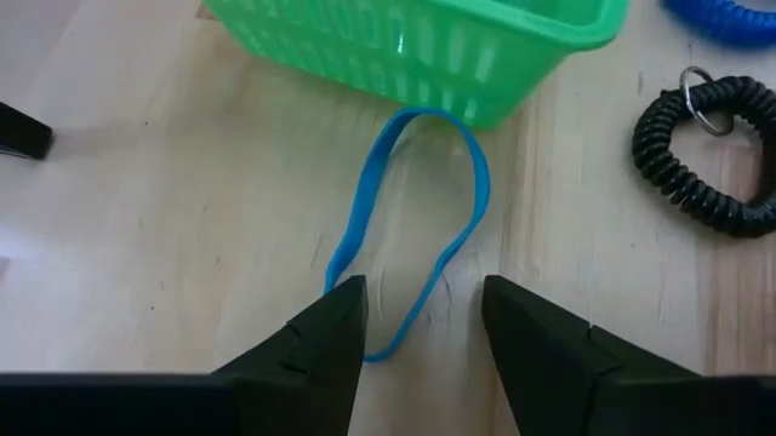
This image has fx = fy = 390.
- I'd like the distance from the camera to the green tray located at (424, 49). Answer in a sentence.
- The image puts the green tray located at (424, 49) at a depth of 3.5 inches.
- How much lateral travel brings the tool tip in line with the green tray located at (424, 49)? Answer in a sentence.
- The left-right offset of the green tray located at (424, 49) with respect to the end effector is 0.1 inches left.
